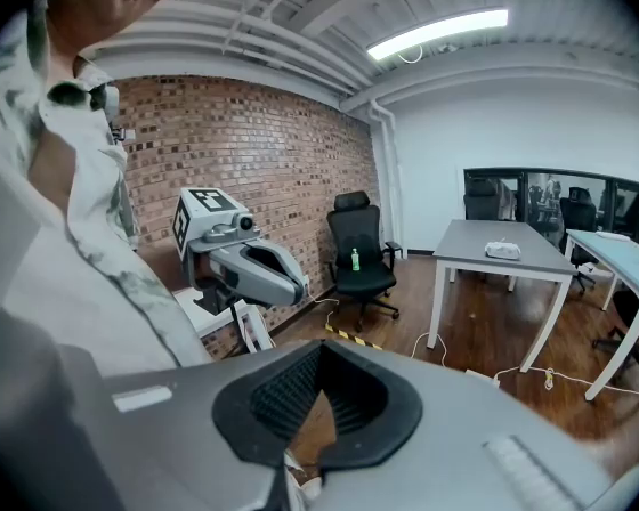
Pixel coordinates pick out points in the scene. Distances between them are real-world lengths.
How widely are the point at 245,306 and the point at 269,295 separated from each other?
27.27 inches

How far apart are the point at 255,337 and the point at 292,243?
34.91 inches

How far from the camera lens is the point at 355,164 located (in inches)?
84.79

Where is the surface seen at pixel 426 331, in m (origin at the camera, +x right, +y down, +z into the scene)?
(0.846, 0.605, 1.171)

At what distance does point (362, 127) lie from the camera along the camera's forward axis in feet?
7.31

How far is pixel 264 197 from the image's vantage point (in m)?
1.32

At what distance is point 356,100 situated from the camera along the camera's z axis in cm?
168.5

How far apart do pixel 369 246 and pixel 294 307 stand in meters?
0.92

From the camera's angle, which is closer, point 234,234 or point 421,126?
point 234,234

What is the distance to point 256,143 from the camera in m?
1.20

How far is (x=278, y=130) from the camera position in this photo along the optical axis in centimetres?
132.3

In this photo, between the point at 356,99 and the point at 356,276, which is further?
the point at 356,99

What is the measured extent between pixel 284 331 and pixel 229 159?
151.8cm

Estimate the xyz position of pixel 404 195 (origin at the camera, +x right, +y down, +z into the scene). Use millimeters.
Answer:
(1262, -894, 2329)

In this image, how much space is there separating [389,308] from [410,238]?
154.8 centimetres

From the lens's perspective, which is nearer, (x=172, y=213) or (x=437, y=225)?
(x=172, y=213)

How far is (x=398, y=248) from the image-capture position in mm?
1237

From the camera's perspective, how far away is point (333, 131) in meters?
1.80

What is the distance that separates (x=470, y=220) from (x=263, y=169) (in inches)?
78.13

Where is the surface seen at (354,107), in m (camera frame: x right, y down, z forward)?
(0.437, -1.890, 1.777)

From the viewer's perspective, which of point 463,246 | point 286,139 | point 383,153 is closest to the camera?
point 463,246

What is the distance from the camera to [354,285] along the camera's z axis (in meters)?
1.28

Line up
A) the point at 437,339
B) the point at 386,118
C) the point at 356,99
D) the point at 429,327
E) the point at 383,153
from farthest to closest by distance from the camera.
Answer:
the point at 383,153
the point at 386,118
the point at 356,99
the point at 429,327
the point at 437,339
